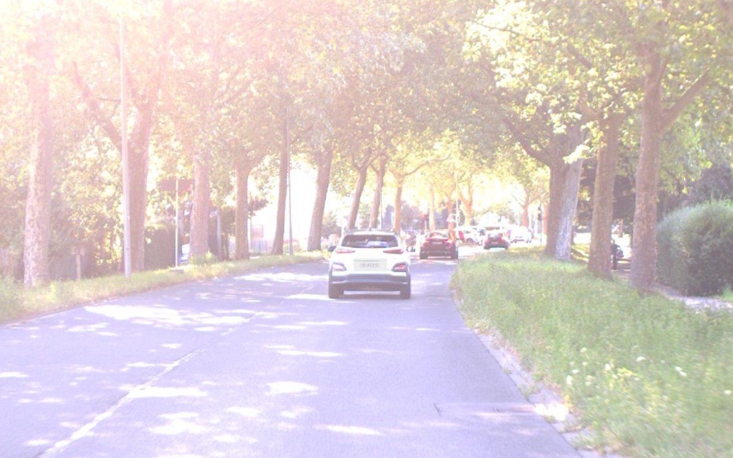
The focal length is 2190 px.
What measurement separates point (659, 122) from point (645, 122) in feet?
1.92

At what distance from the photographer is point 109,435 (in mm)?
16459

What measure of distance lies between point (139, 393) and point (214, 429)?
3820 mm

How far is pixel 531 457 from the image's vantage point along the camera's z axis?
1511 centimetres

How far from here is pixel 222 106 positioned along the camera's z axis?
71.0 metres

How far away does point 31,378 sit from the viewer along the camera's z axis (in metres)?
22.6

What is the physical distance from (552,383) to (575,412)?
3.20 meters

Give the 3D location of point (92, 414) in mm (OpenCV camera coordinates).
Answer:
(-2316, 1555, 18514)

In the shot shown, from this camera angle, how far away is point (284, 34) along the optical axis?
71297mm

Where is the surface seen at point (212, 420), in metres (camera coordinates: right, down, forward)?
(-1.26, 1.56, 17.91)

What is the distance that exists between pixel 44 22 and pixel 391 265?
9.03m

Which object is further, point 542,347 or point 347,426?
point 542,347

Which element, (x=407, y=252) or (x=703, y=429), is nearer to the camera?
(x=703, y=429)

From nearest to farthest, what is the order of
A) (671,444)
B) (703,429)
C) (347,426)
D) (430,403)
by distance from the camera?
1. (671,444)
2. (703,429)
3. (347,426)
4. (430,403)

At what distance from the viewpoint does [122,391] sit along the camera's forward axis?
68.6 feet

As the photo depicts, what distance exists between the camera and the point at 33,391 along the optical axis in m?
20.7

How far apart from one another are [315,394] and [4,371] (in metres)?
4.37

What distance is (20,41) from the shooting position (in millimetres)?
45980

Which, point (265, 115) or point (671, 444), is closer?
point (671, 444)

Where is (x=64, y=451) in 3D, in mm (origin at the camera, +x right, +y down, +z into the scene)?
(-2113, 1543, 15289)

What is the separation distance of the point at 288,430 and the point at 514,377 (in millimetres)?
6466

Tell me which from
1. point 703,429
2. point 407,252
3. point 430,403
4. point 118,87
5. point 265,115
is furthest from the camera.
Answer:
point 265,115

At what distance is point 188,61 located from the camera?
6692cm
